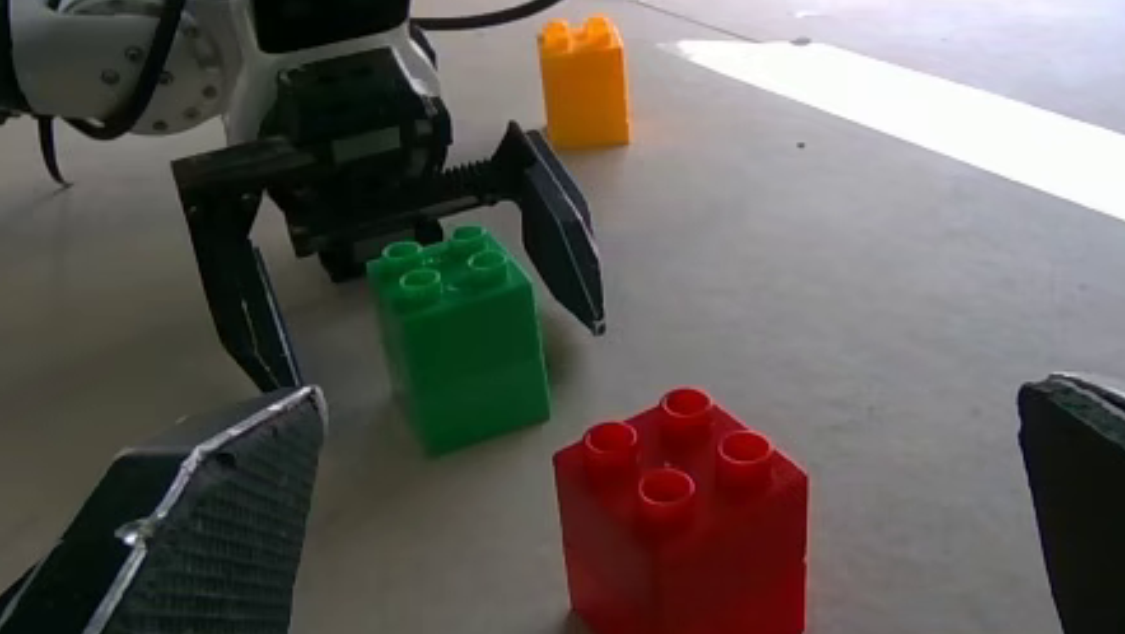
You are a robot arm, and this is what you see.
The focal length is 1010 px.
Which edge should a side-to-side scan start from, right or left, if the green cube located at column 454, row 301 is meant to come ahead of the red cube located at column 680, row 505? left
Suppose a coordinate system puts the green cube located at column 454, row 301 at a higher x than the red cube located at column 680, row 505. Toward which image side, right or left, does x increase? left
